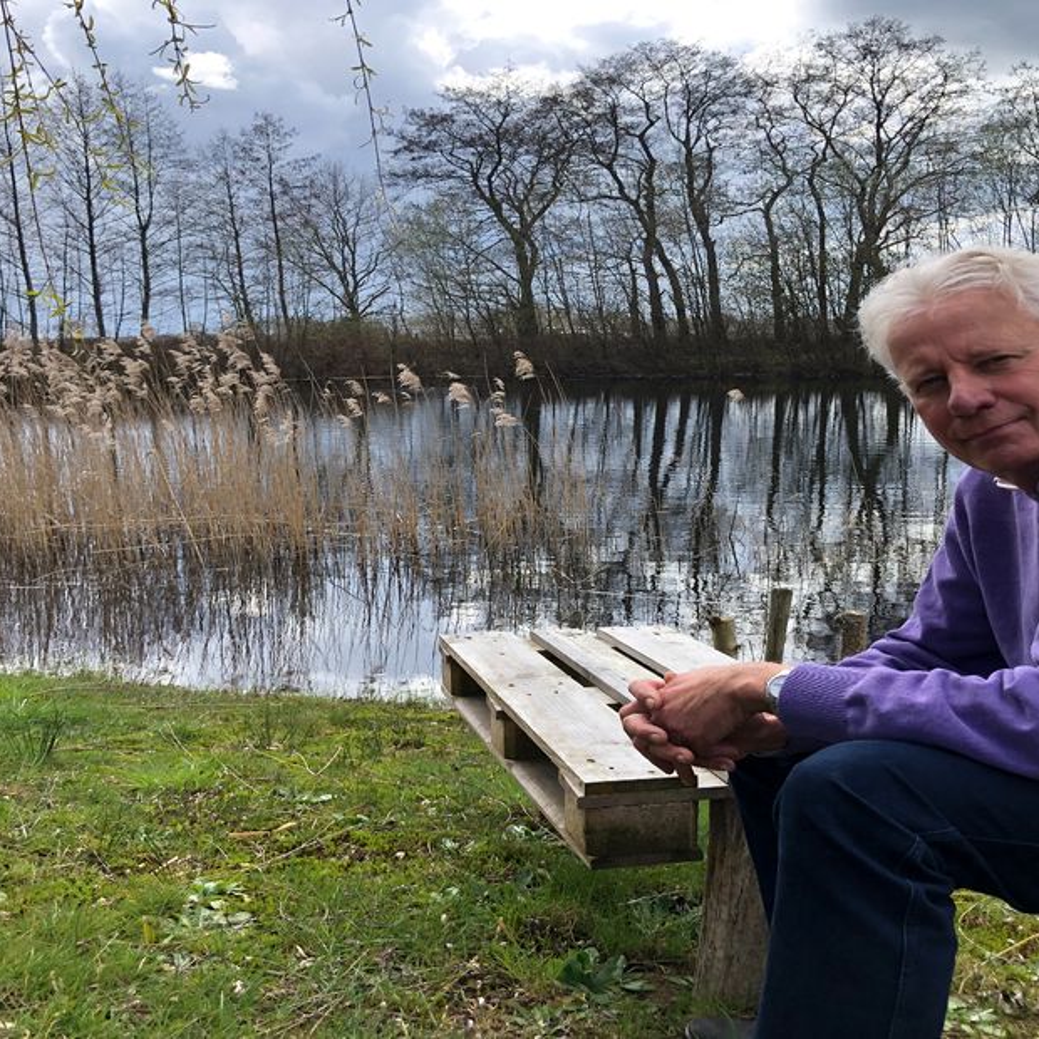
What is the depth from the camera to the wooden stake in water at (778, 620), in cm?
385.0
